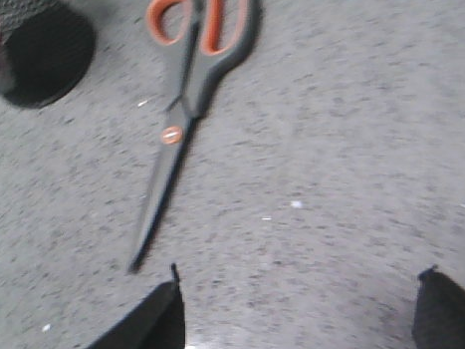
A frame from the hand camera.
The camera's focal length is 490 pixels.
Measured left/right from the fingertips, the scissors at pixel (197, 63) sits 0.06 metres to the left.
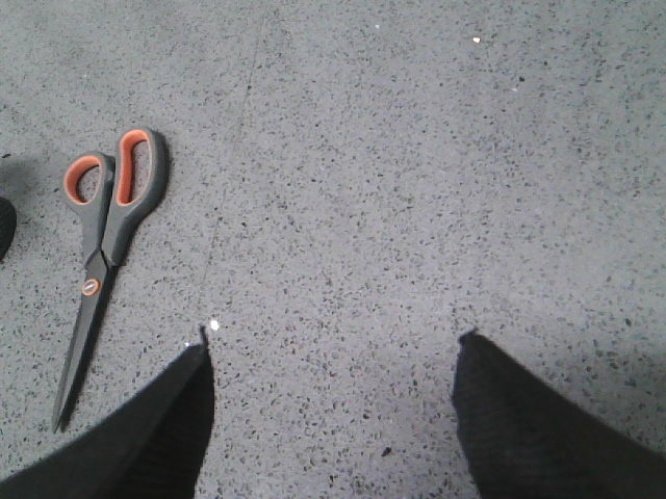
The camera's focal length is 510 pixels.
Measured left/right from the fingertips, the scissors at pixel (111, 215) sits 0.14 metres to the left.
